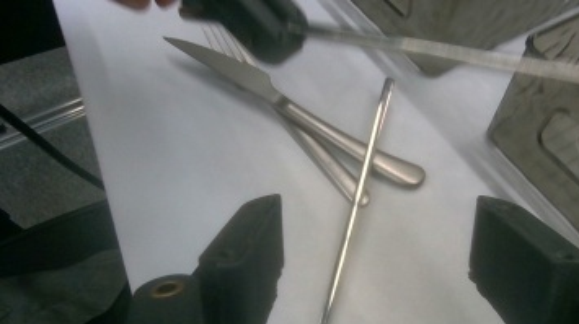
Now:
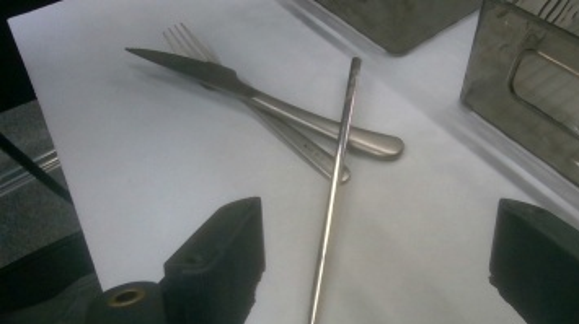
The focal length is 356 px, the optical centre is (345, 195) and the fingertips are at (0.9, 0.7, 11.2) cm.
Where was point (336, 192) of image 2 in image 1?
[356, 214]
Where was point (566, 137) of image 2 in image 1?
out of view
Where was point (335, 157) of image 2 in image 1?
[358, 177]
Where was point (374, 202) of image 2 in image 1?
[390, 229]
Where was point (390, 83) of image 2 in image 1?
[420, 106]
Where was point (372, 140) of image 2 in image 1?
[395, 167]
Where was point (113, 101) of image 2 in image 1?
[148, 91]
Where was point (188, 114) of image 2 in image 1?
[219, 114]
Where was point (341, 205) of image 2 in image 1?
[359, 228]
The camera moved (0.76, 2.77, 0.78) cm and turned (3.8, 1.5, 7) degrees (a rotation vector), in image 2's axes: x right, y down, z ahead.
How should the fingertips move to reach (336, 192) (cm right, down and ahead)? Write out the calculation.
Same point in image 1: (356, 214)
Lens distortion: small
Without the rotation = (356, 214) rotated by (-3.8, -1.5, -7) degrees = (350, 237)
Disparity in y = 237 - 192 = 45 px
Pixels from centre = 237 - 195 = 42 px
Depth = (focal length · move down - pixels from centre · move ahead) / disparity = (356 · 2.77 - 42 · 0.78) / 45 = (986.12 - 32.76) / 45 = 953.36 / 45 = 21.2 cm
Right of the camera = (x - centre x) · depth / focal length = (336 - 345) · 21.2 / 356 = -0.5 cm
Down from the camera = (y - centre y) · depth / focal length = (192 - 195) · 21.2 / 356 = -0.2 cm
Offset = (right, down, depth) - fingertips = (-0.5, -0.2, 21.2) - (0.9, 0.7, 11.2) = (-1.4, -0.9, 10.0) cm
Between the fingers? no
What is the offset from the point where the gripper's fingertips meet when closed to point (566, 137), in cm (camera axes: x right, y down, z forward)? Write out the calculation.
Same point in image 1: out of view, so can't triangulate
Depth ≈ 18.6 cm
Right of the camera ≈ 11.7 cm
Down from the camera ≈ -3.1 cm
Offset = (right, down, depth) - fingertips = (11.7, -3.1, 18.6) - (0.9, 0.7, 11.2) = (10.8, -3.8, 7.4) cm
Between the fingers? no
